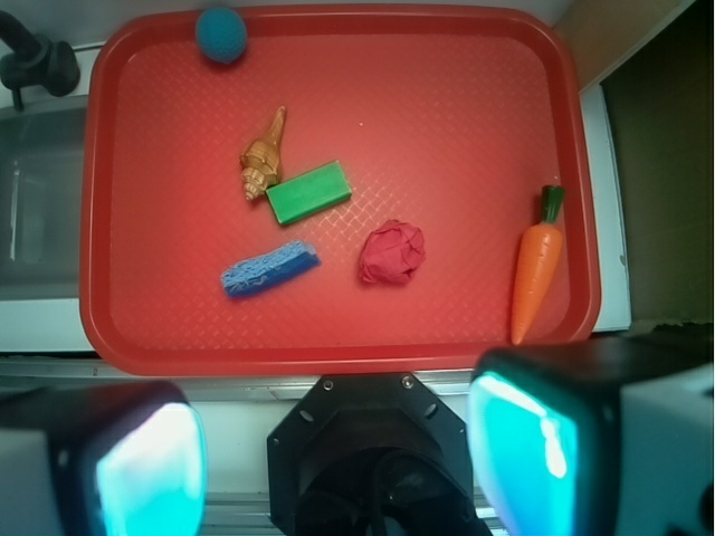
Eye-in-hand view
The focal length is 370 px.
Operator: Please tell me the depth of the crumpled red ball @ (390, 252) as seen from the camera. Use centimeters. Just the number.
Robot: 26
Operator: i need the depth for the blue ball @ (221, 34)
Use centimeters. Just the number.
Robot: 29
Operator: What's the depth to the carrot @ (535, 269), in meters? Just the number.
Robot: 0.27
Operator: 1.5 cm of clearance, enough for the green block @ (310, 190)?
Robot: No.
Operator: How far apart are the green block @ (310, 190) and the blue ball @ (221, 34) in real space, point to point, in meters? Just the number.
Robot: 0.15
